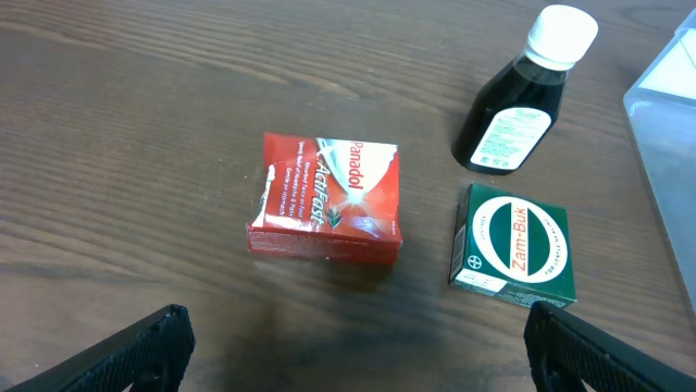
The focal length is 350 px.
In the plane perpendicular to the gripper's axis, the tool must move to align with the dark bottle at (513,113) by 9.9 cm to the right and 2.4 cm up.
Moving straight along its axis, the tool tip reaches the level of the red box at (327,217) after 9.7 cm.
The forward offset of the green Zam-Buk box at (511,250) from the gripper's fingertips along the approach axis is 9.4 cm.
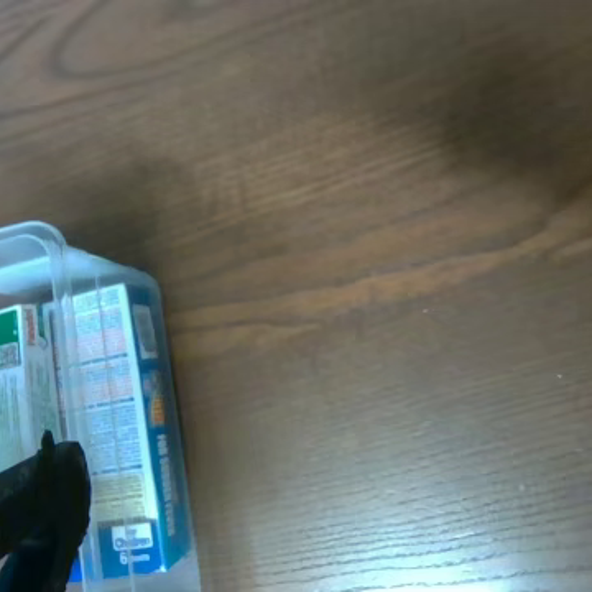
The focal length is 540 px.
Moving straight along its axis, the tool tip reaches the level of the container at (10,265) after 20.4 cm.
